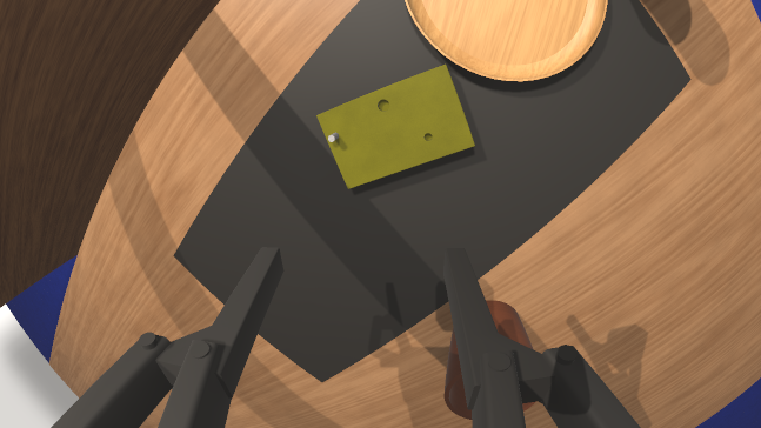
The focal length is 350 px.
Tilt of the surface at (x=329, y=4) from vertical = 90°
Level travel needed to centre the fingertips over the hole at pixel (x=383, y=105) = 3.7 cm
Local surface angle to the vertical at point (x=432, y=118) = 90°
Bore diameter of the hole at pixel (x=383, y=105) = 1.0 cm
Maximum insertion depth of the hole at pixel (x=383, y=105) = 0.5 cm
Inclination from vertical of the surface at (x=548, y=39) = 90°
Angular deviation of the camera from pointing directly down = 25°
